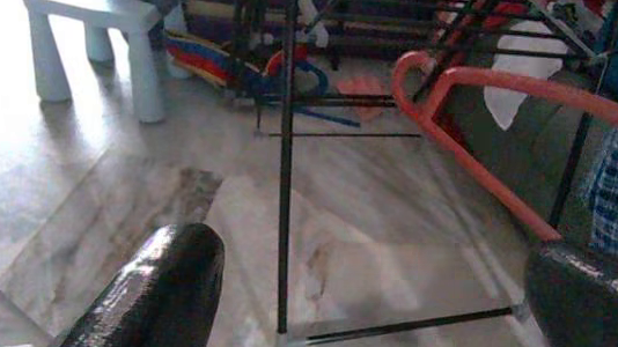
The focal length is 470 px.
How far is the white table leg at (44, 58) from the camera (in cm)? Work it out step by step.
Actual size ≈ 19.7 cm
Endpoints: (31, 12), (56, 101)
Apparent size = √((56 − 31)² + (101 − 12)²) = 92 px
Distance from the camera = focal length × actual size ÷ apparent size = 470 × 19.7 ÷ 92 = 100.6 cm
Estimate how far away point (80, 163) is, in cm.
101.9
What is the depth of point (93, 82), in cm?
118.9
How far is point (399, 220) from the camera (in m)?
1.123
